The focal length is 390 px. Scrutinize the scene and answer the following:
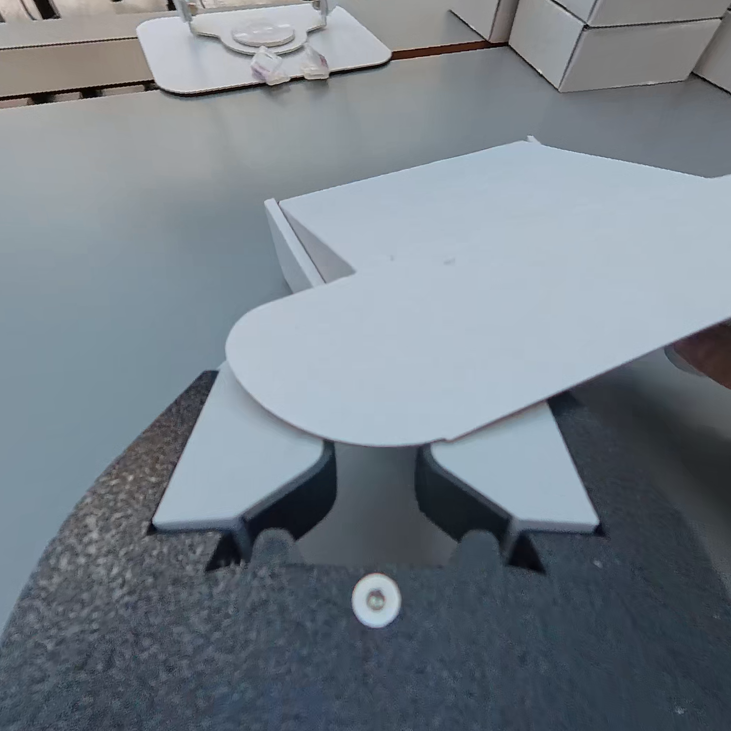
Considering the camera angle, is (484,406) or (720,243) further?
(720,243)

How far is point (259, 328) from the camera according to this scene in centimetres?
9.2

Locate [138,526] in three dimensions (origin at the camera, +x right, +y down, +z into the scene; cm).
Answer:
(-3.5, 2.5, 6.5)

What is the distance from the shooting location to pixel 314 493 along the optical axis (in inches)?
2.92

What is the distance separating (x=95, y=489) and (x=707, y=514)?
0.723 feet

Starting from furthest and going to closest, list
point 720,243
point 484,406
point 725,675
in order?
point 720,243, point 484,406, point 725,675

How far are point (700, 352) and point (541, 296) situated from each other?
9.8 centimetres

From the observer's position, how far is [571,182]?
0.161 m

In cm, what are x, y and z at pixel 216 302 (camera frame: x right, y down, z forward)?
(-8.1, -3.6, 21.6)

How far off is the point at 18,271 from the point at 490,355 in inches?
10.47

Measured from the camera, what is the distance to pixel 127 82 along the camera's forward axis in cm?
32.9

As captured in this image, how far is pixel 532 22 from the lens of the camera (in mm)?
353

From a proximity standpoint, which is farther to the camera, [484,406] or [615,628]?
[484,406]

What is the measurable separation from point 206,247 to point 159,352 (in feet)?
0.246

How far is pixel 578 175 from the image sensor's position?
0.164m

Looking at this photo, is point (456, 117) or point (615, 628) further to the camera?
point (456, 117)

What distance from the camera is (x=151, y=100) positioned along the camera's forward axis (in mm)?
315

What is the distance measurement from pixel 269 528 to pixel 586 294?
0.087m

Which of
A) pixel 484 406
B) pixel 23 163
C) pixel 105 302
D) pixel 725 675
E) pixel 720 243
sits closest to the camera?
pixel 725 675

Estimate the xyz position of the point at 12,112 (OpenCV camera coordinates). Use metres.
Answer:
(-0.274, -0.199, 0.298)

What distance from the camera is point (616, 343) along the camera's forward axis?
0.275ft

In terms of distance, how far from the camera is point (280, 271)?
0.229 m

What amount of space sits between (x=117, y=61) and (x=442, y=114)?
0.304 m
